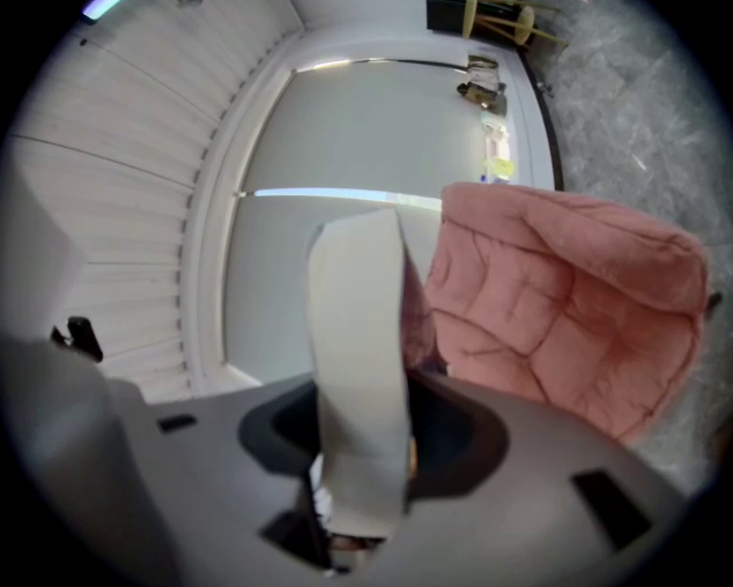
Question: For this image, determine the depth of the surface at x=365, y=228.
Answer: 0.3 feet

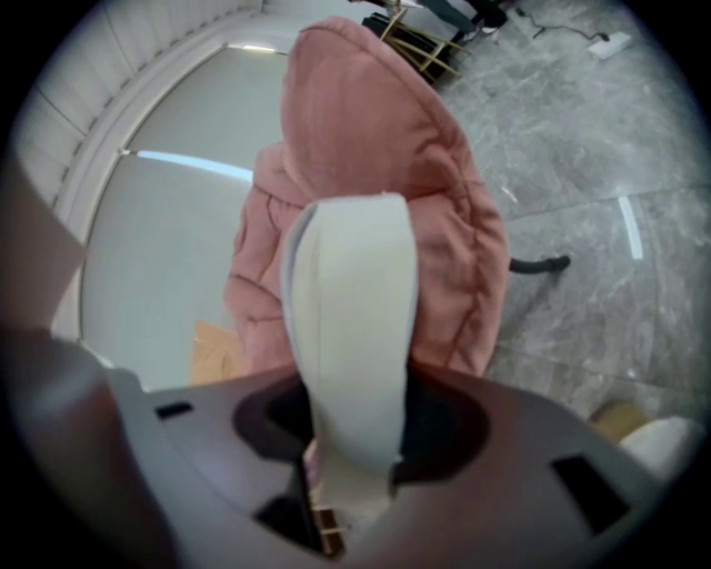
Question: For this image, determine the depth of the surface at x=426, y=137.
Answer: 0.3 feet

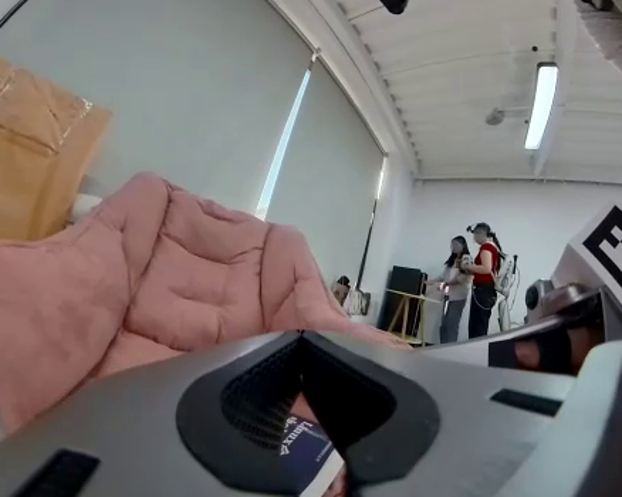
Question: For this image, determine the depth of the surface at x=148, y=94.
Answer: 2.3 feet

